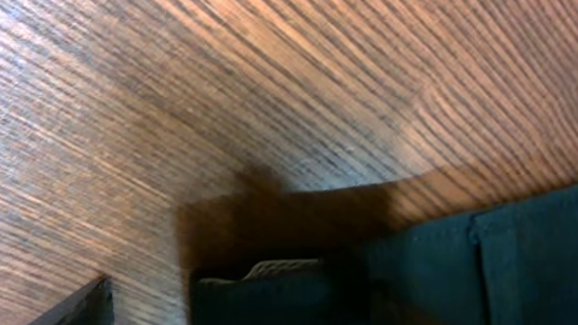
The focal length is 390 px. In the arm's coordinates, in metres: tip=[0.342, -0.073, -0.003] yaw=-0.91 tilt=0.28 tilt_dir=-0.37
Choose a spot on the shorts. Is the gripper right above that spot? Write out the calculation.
Shorts: at (278, 323)
Going straight down, the gripper lands at: (233, 282)
Error right in the picture ≈ 0.012 m
Error up in the picture ≈ -0.014 m
Picture right, in the arm's axes = (cos(yaw), sin(yaw)) = (cos(-0.91), sin(-0.91)) = (0.614, -0.790)
Picture up, in the arm's axes = (-sin(yaw), cos(yaw)) = (0.790, 0.614)
Move = error right × picture right + error up × picture up = 0.012 × (0.614, -0.790) + (-0.014) × (0.790, 0.614) = (-0.004, -0.018) m
New position = tip + move = (0.342, -0.073) + (-0.004, -0.018) = (0.338, -0.091) m
Length of the move = √((-0.004)² + (-0.018)²) = 0.018 m
Lined up (within 0.02 m)? 0.018 < 0.02, so yes
